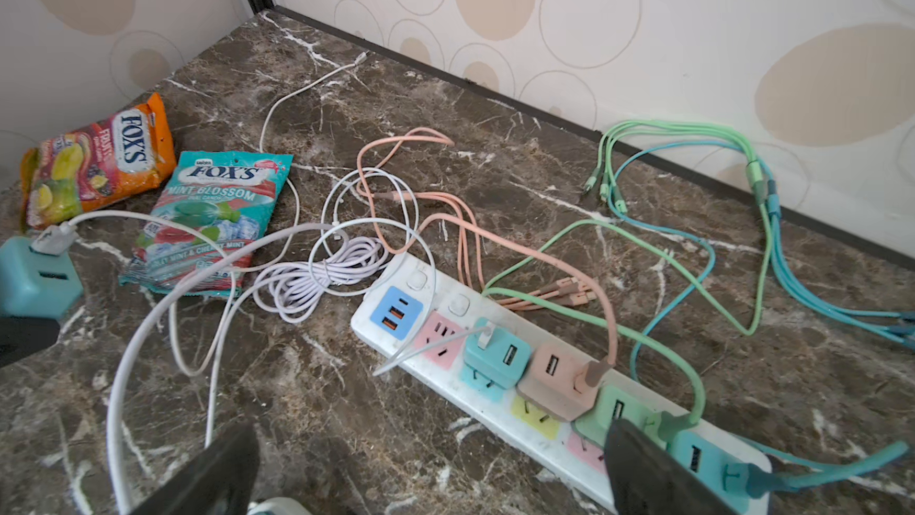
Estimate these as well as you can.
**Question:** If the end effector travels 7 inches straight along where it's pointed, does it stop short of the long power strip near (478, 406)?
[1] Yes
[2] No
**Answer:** 2

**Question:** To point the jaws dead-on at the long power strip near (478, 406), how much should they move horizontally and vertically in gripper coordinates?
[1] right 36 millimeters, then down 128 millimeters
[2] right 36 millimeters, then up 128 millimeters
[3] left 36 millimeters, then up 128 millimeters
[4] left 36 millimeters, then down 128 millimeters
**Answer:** 1

